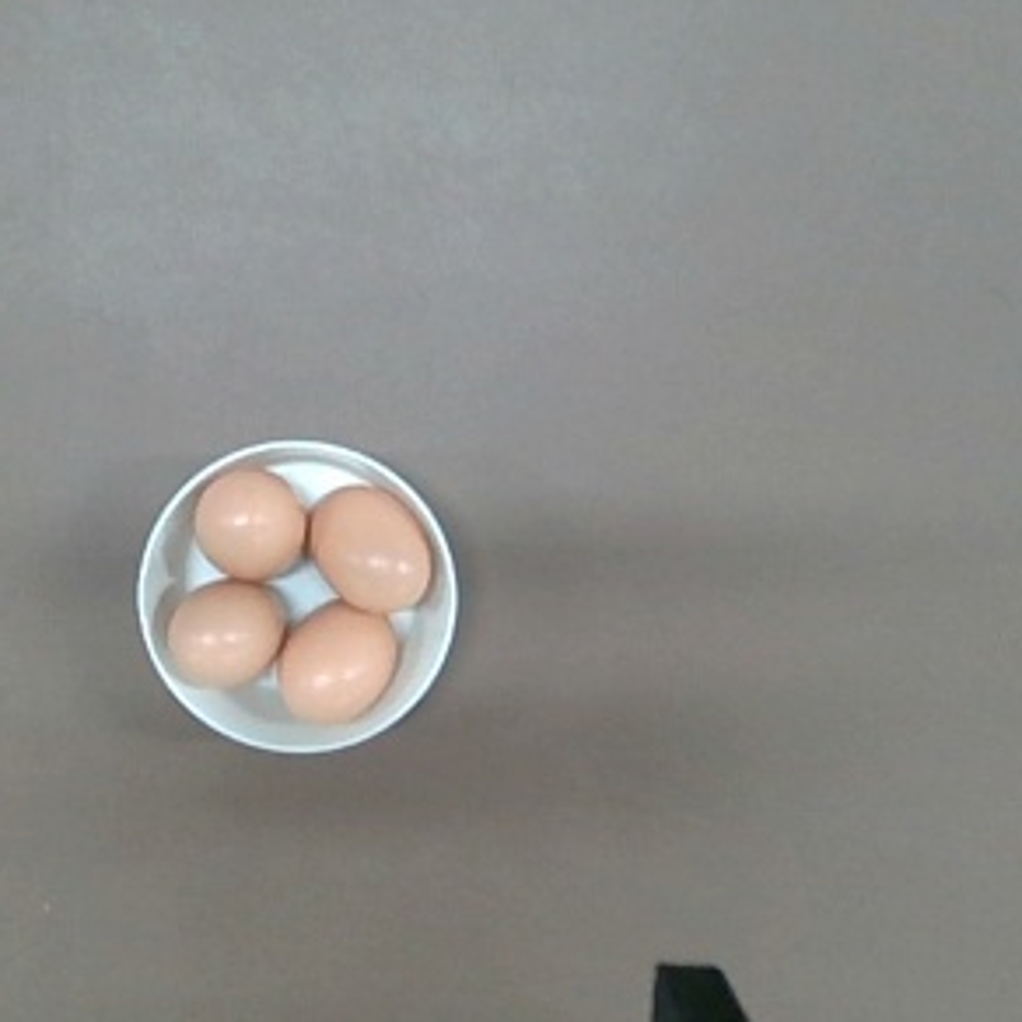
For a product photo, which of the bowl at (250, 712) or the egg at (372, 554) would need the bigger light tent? the bowl
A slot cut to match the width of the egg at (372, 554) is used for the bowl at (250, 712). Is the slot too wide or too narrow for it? too narrow
